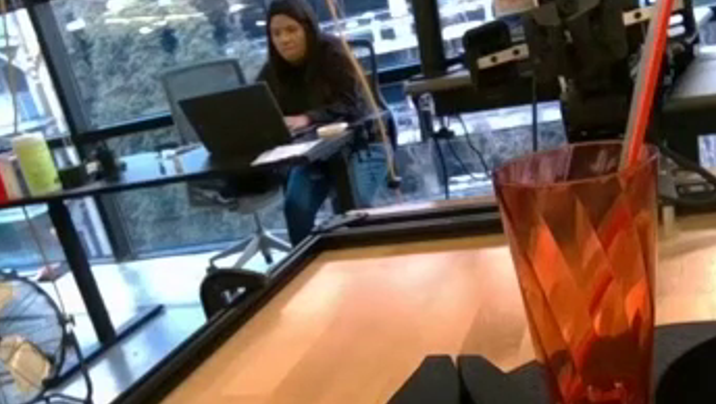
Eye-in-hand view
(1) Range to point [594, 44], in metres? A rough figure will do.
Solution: The camera is 0.54 metres from point [594, 44].
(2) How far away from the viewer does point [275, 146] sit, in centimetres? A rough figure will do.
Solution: Its depth is about 233 centimetres.
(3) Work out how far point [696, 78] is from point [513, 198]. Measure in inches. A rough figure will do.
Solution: I'd say 33 inches.
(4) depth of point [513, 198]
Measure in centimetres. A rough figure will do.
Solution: The depth is 36 centimetres.
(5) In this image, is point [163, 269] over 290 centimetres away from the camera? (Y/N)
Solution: Y
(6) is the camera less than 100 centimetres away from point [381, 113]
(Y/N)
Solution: N
